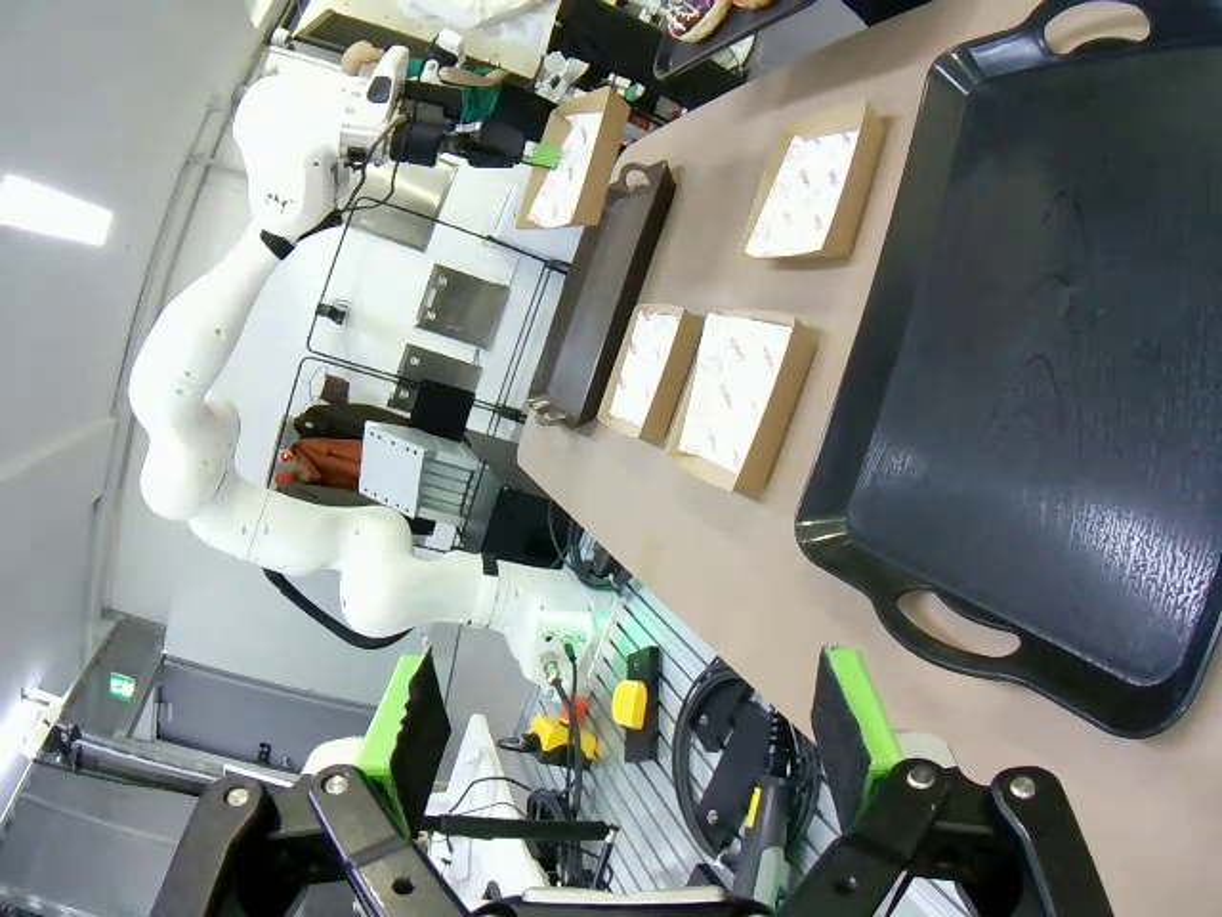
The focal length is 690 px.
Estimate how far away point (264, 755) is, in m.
4.126
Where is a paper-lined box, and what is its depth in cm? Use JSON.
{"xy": [652, 371], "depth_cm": 74.0}
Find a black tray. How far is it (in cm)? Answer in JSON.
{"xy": [575, 348], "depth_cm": 104.7}
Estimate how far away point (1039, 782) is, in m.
0.082
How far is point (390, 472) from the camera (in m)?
2.076
